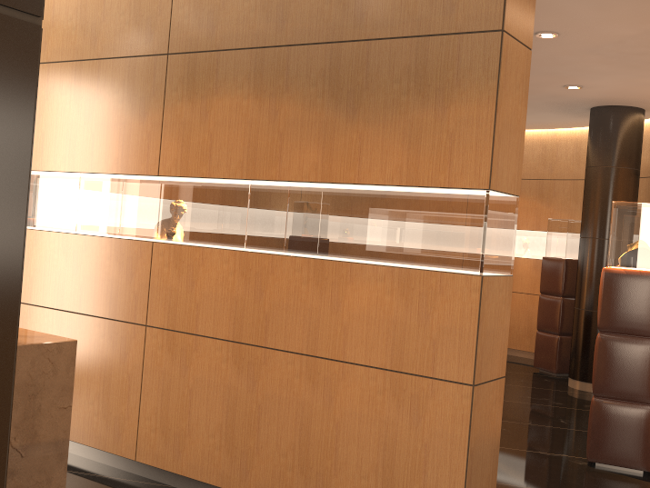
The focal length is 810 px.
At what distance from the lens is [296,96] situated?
4.37 m

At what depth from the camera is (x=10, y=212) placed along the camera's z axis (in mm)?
917

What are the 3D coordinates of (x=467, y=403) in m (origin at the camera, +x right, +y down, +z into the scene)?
(0.67, 0.74, 3.78)

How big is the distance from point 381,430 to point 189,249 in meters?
1.59

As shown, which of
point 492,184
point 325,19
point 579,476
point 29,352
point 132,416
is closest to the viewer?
point 29,352

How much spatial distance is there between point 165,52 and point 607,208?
6.08 meters

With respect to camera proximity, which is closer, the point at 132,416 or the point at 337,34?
the point at 337,34

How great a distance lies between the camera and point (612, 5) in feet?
18.2

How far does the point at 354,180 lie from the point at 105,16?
7.31 ft

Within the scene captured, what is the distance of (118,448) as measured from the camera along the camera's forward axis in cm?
504

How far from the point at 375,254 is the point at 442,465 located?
107 cm

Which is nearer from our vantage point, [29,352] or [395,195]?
[29,352]

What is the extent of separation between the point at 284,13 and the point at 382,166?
1089 mm

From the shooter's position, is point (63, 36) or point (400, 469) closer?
point (400, 469)

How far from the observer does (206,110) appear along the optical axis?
15.5ft

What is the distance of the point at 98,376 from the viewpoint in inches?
203

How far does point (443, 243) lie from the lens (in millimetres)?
3878

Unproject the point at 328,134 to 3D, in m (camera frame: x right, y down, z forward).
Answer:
(0.02, -0.58, 4.25)

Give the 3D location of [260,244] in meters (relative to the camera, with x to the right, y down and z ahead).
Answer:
(-0.36, 0.00, 4.49)

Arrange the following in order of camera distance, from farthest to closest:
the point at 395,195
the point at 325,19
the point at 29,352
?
the point at 325,19 → the point at 395,195 → the point at 29,352

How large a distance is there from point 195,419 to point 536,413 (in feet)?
14.0

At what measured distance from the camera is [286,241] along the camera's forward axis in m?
4.39

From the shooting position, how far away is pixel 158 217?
4.92 meters
